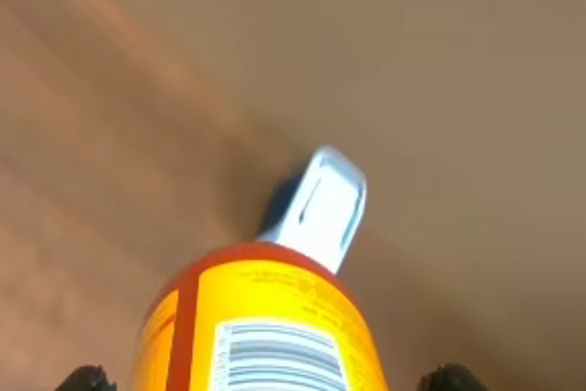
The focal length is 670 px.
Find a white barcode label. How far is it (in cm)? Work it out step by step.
Pixel: (279, 363)
Edge pixels: (214, 359), (345, 372)
Apparent size = √((345 - 214)² + (372 - 359)²) = 132 px
Real size ≈ 1.8 cm
Depth = focal length · real size / apparent size = 670 · 1.8 / 132 = 9.1 cm
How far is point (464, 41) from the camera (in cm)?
63.5
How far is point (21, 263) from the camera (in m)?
0.550
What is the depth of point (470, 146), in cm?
73.2
